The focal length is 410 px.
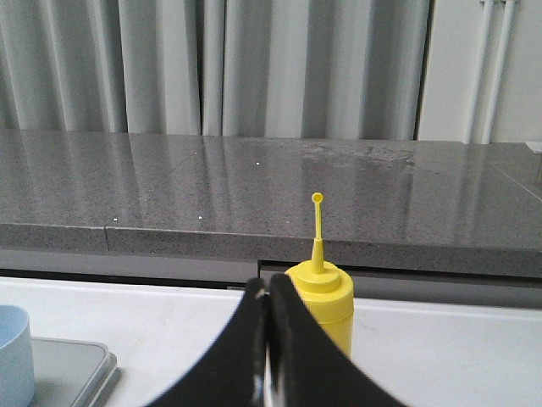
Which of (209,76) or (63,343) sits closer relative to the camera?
(63,343)

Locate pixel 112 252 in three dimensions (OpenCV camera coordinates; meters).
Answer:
(-0.242, 0.086, 0.623)

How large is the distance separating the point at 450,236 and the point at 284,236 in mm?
221

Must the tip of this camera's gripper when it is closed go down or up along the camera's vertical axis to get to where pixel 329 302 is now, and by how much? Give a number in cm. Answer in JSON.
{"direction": "down", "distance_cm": 5.1}

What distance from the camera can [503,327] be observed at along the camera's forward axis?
51.8 centimetres

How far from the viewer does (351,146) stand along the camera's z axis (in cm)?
101.6

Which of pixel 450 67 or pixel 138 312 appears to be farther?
pixel 450 67

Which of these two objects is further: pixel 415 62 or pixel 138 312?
pixel 415 62

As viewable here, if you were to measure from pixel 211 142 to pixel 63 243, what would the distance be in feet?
1.711

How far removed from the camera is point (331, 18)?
1055 millimetres

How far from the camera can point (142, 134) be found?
1.195m

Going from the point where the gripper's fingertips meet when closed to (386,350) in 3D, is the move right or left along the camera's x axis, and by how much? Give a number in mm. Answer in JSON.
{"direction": "right", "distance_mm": 130}

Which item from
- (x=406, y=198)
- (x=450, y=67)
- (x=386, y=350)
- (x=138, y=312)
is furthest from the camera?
(x=450, y=67)

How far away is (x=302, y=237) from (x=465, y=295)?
230 millimetres

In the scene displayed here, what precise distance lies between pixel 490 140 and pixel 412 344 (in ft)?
2.363

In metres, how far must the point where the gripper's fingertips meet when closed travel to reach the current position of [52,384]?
0.395

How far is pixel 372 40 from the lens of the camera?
3.399 feet

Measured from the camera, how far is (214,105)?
3.777 feet

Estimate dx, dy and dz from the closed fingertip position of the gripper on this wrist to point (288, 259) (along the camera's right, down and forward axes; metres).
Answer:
(0.019, 0.059, 0.461)

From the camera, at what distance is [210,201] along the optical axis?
69.7 cm

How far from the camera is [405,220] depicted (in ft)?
1.996

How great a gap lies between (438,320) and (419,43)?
715mm

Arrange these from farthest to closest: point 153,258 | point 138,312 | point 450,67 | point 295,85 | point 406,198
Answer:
point 295,85 > point 450,67 > point 406,198 > point 153,258 > point 138,312

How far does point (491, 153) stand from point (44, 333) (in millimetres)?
906

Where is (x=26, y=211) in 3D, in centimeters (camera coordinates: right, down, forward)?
(-40.3, 2.7, 68.0)

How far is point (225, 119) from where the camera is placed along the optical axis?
1140 mm

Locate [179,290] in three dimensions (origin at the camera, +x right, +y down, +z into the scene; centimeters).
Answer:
(-14.0, 14.2, 61.6)
